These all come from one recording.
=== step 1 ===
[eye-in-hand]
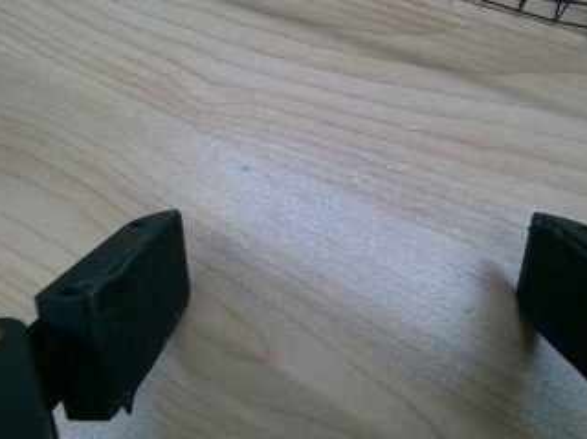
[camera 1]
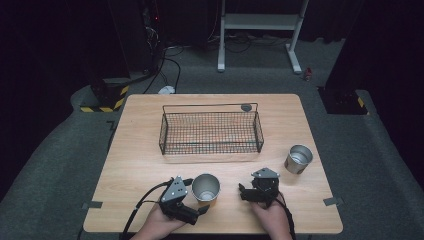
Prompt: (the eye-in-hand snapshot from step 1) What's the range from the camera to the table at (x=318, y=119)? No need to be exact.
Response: Roughly 125 millimeters.

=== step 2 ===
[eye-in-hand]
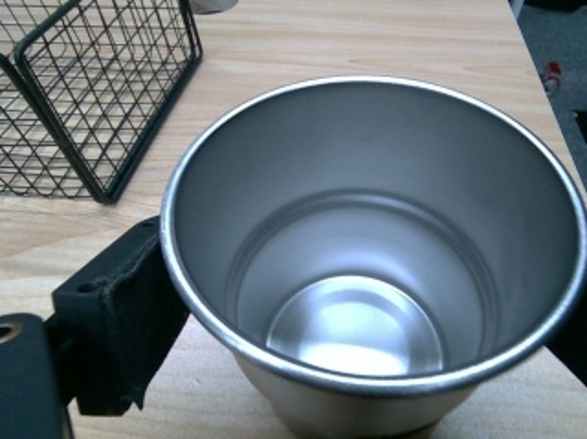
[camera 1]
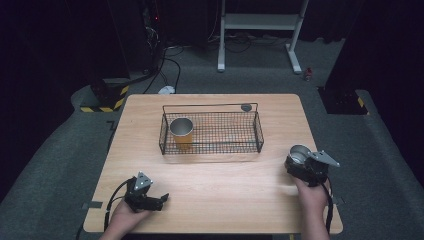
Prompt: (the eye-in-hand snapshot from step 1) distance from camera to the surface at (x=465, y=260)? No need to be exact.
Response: That's 102 millimeters.

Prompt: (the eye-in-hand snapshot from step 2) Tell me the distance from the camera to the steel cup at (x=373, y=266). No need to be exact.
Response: That's 121 millimeters.

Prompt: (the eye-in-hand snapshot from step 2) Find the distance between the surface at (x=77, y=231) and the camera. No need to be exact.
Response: The camera is 187 millimeters from the surface at (x=77, y=231).

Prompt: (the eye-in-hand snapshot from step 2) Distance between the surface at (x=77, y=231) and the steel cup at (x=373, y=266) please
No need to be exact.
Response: Best guess: 139 millimeters.

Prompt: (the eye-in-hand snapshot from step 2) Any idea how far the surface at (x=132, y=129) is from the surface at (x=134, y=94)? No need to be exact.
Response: Around 40 millimeters, point to point.

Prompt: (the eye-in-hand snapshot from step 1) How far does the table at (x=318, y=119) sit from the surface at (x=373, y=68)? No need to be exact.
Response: The distance is about 29 millimeters.

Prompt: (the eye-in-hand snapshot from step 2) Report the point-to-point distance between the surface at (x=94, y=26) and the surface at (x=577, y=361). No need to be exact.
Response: approx 376 millimeters

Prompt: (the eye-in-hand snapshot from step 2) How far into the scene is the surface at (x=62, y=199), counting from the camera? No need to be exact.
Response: Its depth is about 201 millimeters.

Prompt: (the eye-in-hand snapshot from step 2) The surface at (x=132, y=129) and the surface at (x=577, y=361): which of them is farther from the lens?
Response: The surface at (x=132, y=129) is further.

